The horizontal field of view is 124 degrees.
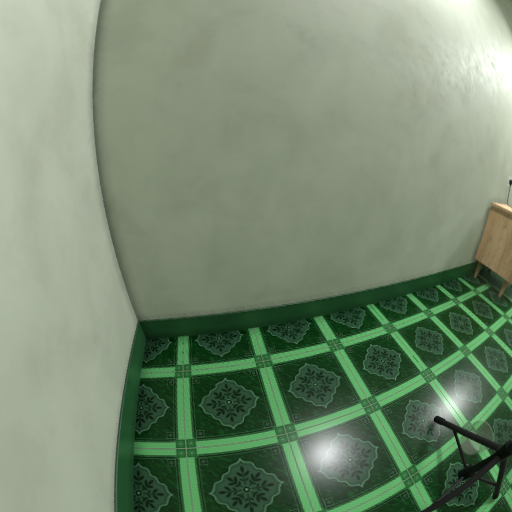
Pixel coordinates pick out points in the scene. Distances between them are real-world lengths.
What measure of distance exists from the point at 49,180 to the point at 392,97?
3.372 feet

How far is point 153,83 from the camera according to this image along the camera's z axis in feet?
1.57

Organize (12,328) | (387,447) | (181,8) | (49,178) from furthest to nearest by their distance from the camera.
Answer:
(387,447), (181,8), (49,178), (12,328)

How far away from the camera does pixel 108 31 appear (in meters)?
0.35

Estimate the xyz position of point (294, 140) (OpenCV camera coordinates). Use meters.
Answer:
(0.115, -0.344, 0.641)

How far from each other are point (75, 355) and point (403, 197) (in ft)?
3.83

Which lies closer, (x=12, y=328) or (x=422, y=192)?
(x=12, y=328)

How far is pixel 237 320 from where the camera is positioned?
0.91 meters

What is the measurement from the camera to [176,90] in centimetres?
50.6

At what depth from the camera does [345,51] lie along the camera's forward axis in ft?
1.70

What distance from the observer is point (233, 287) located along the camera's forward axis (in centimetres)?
83.7

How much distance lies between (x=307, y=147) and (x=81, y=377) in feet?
2.77

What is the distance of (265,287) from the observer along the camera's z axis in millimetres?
868

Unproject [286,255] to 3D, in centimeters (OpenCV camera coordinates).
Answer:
(10.6, -0.2, 82.2)

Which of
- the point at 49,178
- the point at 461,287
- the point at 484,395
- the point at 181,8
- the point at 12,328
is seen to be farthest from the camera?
the point at 461,287

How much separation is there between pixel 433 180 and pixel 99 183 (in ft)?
4.19

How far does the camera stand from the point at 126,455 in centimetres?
40.2

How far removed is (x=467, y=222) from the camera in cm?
99.6

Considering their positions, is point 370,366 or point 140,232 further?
point 370,366

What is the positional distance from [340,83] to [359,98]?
0.276 feet

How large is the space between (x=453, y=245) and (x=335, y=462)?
127.6 centimetres

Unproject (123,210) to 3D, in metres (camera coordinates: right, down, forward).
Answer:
(-0.398, -0.137, 0.627)

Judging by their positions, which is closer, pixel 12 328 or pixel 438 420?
pixel 12 328
